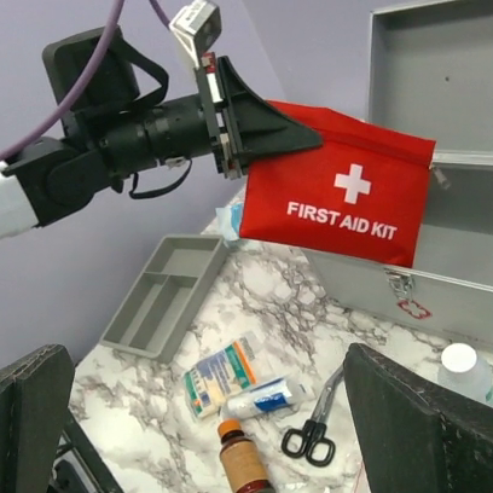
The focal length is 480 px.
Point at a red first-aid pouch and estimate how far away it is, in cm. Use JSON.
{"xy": [349, 196], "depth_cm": 43.7}
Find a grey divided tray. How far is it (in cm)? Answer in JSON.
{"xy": [149, 326], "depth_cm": 77.2}
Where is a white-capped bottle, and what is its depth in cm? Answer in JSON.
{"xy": [465, 373], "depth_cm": 40.4}
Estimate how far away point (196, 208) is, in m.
0.916
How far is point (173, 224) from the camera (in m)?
0.897
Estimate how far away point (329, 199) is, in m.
0.436
